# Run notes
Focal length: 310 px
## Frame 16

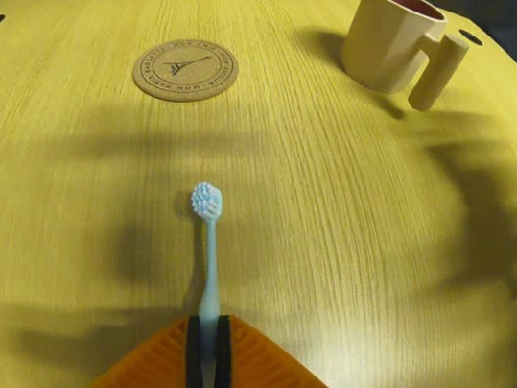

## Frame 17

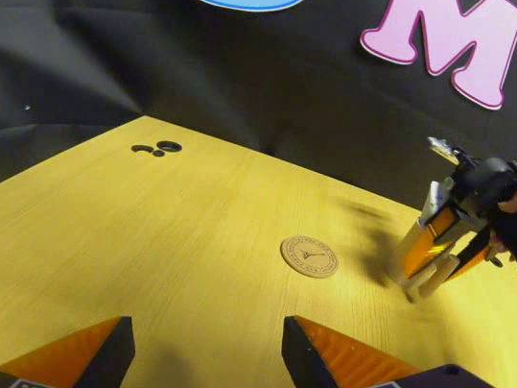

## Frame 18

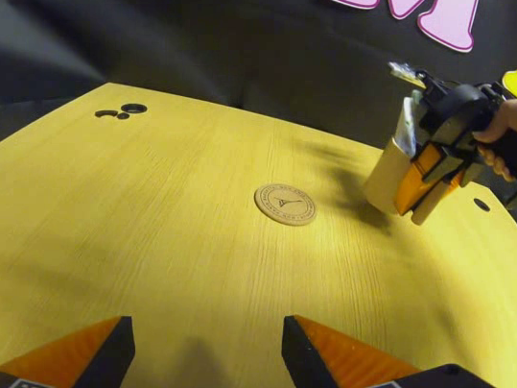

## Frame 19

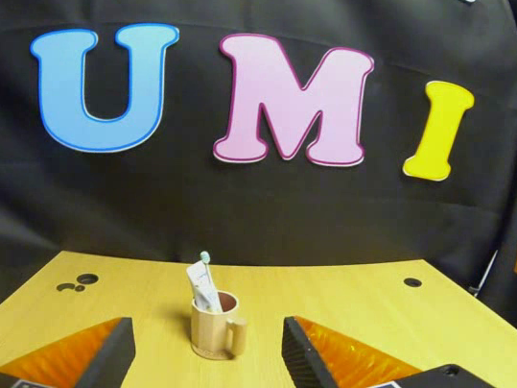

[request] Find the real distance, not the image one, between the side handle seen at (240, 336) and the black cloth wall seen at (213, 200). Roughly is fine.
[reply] 36cm
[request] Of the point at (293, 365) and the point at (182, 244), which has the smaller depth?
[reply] the point at (293, 365)
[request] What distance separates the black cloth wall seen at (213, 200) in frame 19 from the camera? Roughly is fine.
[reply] 69cm
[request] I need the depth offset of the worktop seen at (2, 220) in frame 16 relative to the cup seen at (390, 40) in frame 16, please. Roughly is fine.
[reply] -6cm
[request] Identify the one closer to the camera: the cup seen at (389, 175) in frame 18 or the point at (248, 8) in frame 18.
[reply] the cup seen at (389, 175) in frame 18
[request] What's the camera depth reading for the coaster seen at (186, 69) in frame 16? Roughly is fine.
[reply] 23cm
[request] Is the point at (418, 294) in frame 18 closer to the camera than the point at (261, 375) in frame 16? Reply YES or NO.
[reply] NO
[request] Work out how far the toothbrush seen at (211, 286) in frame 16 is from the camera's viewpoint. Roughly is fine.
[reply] 15cm
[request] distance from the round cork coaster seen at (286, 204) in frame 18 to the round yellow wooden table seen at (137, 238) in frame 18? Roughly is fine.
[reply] 20cm
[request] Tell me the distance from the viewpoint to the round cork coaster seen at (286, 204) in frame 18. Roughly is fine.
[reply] 41cm
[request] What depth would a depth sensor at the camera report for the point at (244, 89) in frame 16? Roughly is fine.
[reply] 23cm
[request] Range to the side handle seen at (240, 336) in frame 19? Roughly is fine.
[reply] 42cm
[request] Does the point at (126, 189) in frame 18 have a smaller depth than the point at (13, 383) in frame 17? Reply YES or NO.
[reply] NO
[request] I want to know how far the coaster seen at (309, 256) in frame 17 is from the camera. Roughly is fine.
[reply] 41cm
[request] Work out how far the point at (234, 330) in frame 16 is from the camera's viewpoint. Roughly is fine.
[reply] 13cm
